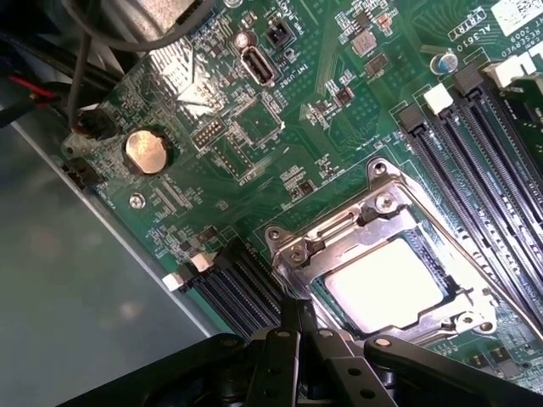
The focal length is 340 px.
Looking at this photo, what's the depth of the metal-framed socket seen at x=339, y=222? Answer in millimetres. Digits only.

146

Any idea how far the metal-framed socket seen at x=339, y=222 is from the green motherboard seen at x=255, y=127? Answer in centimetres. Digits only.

5.5

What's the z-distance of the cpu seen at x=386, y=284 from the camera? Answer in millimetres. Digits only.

152

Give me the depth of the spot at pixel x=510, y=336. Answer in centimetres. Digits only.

15.9

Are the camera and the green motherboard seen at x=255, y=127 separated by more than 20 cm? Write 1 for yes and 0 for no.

0

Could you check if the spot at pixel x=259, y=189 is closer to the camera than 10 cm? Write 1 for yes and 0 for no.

0

